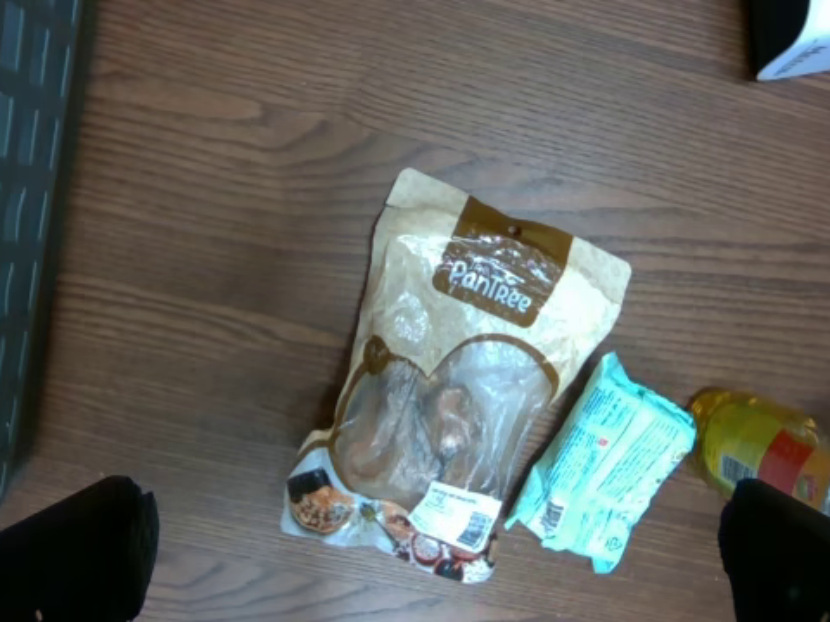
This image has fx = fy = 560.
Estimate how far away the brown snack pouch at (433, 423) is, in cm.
33.5
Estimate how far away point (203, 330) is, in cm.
34.3
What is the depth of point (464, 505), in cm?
32.6
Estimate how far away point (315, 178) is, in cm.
33.8
